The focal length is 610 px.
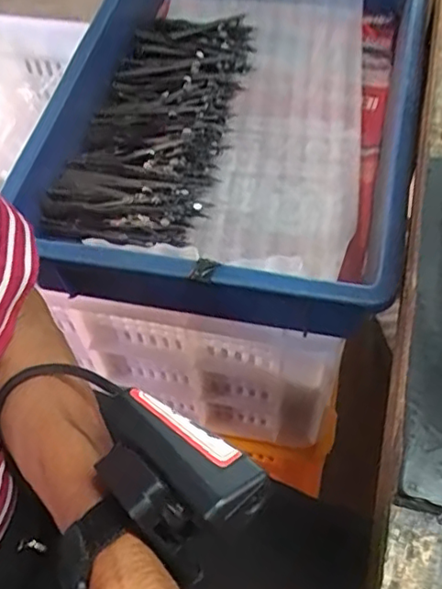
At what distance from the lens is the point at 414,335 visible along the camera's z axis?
0.316 meters

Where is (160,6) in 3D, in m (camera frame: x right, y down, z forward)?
(-0.063, -0.298, 0.665)

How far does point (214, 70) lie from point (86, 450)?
16.37 inches

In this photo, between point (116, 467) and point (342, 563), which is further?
point (342, 563)

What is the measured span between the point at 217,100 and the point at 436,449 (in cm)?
38.3

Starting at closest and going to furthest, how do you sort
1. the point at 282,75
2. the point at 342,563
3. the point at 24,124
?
1. the point at 342,563
2. the point at 282,75
3. the point at 24,124

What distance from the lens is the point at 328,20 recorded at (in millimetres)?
628

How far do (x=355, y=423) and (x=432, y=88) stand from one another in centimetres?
74.8

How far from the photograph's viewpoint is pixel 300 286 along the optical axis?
0.391m

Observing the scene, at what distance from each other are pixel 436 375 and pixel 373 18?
464 millimetres

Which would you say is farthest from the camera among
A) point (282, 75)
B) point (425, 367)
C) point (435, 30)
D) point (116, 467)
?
point (282, 75)

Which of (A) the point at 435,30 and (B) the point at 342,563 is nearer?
(B) the point at 342,563

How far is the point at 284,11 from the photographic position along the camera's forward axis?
631mm

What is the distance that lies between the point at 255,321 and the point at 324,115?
22.8 centimetres

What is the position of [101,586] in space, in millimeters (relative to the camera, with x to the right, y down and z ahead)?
(-41, 101, 203)

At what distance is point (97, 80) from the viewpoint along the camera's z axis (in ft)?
1.851

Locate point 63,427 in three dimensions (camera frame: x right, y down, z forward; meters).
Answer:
(-0.071, 0.060, 0.272)

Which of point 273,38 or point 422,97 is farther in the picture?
point 273,38

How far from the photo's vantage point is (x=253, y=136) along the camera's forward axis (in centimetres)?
56.5

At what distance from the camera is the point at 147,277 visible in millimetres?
413

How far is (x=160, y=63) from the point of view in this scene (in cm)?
58.2

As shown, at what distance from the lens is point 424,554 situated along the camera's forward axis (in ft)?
0.864

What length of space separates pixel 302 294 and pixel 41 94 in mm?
492
